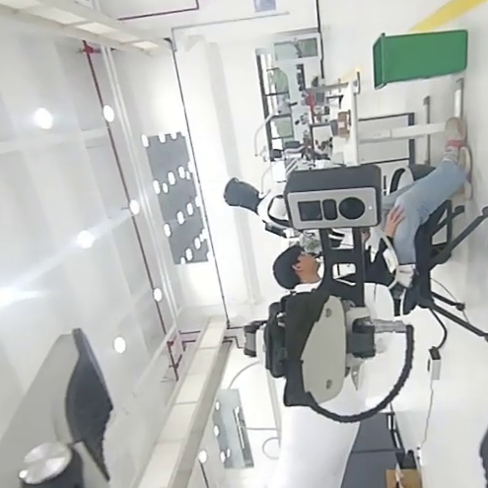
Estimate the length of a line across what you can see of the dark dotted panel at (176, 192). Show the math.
Actual size ≈ 205.9 cm
Opposite edges: (163, 136), (193, 263)
Apparent size = √((193 - 163)² + (263 - 136)²) = 130 px
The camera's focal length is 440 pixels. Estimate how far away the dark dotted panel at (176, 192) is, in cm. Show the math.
Depth = focal length × actual size / apparent size = 440 × 205.9 / 130 = 696.9 cm
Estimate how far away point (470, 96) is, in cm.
235.4
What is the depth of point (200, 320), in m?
7.671
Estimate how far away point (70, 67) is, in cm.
599.8
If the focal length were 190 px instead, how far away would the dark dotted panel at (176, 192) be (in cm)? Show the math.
Depth = focal length × actual size / apparent size = 190 × 205.9 / 130 = 300.9 cm
